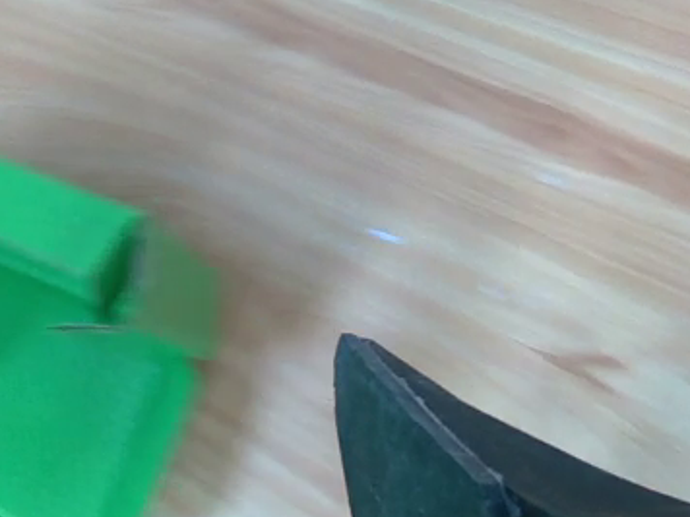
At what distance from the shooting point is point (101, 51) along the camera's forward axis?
318mm

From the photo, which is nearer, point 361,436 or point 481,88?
point 361,436

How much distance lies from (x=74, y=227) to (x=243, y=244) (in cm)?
11.2

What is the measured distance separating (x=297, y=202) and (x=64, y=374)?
0.101 metres

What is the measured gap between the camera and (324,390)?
291 mm

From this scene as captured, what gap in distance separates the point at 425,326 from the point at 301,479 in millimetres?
67

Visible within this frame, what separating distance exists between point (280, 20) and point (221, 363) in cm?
12.7

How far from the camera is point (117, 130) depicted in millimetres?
313

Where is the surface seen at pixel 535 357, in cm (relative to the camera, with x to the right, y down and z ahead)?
(5.8, 3.1, 28.3)

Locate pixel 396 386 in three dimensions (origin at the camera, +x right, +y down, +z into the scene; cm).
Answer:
(0.6, 1.8, 11.9)

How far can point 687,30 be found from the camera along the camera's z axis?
0.940ft

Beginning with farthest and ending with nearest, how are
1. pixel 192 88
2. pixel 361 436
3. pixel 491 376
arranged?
pixel 192 88 > pixel 491 376 > pixel 361 436

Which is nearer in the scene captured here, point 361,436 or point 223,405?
point 361,436

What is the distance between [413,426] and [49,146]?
25.5cm

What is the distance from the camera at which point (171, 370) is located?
269 millimetres

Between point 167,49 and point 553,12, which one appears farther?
point 167,49

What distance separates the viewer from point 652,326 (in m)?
0.279

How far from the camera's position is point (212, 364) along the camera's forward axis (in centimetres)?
29.7

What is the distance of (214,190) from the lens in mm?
305

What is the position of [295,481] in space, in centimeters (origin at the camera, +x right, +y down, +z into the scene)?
(-1.8, 7.7, 28.9)

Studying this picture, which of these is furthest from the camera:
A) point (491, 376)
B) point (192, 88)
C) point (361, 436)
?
point (192, 88)

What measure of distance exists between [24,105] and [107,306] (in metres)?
0.156

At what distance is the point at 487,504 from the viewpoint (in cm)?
8.4
